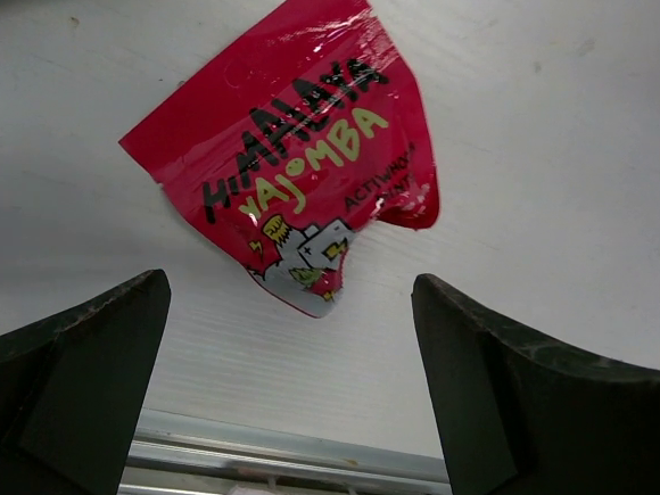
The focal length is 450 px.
Is the gripper going to be short of the packet even after moving 7.3 centimeters in the direction it points? Reply YES or NO. NO.
